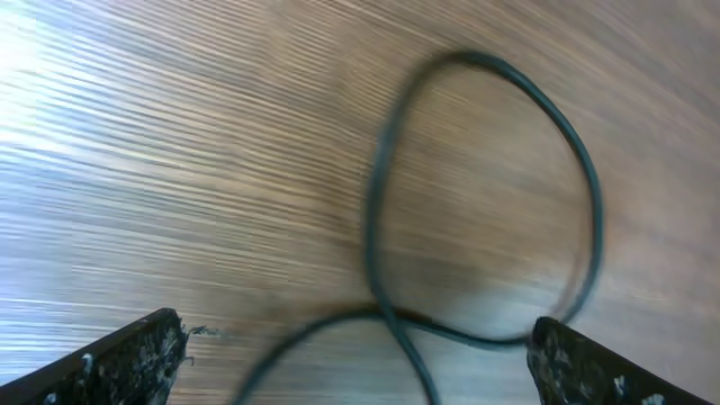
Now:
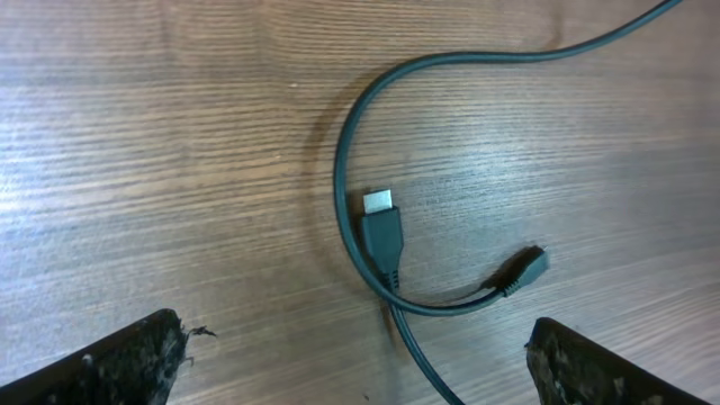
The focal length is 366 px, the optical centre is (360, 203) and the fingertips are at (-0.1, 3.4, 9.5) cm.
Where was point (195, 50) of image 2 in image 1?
[280, 73]
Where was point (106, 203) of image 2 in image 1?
[145, 176]
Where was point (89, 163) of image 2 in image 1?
[145, 135]
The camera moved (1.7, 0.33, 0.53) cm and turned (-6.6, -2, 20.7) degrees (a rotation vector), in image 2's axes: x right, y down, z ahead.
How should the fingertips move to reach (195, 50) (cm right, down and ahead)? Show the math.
Match in image 1: (280, 73)
Lens distortion: small
With the camera's turn undone = (280, 73) rotated by (6.6, 2, -20.7) degrees = (240, 62)
Parallax in x = 240 - 195 = 45 px
Pixels from centre = 240 - 360 = -120 px
Depth = (focal length · move right - pixels from centre · move ahead) / parallax = (366 · 1.7 - (-120) · 0.53) / 45 = (622.2 - (-63.6)) / 45 = 685.8 / 45 = 15.2 cm
Right of the camera = (x - centre x) · depth / focal length = (195 - 360) · 15.2 / 366 = -6.9 cm
Down from the camera = (y - centre y) · depth / focal length = (50 - 203) · 15.2 / 366 = -6.4 cm
From the fingertips = (right, down, depth) - fingertips = (-6.9, -6.4, 15.2) - (-0.1, 3.4, 9.5) = (-6.8, -9.8, 5.7) cm
Between the fingers? no
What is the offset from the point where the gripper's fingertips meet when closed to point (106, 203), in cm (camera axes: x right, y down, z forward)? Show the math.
Match in image 1: (145, 176)
Lens distortion: small
With the camera's turn undone = (145, 176) rotated by (6.6, 2, -20.7) degrees = (158, 210)
Parallax in x = 158 - 106 = 52 px
Pixels from centre = 158 - 360 = -202 px
Depth = (focal length · move right - pixels from centre · move ahead) / parallax = (366 · 1.7 - (-202) · 0.53) / 52 = (622.2 - (-107.06)) / 52 = 729.26 / 52 = 14.0 cm
Right of the camera = (x - centre x) · depth / focal length = (106 - 360) · 14.0 / 366 = -9.7 cm
Down from the camera = (y - centre y) · depth / focal length = (203 - 203) · 14.0 / 366 = 0.0 cm
From the fingertips = (right, down, depth) - fingertips = (-9.7, 0.0, 14.0) - (-0.1, 3.4, 9.5) = (-9.6, -3.4, 4.5) cm
Between the fingers? no
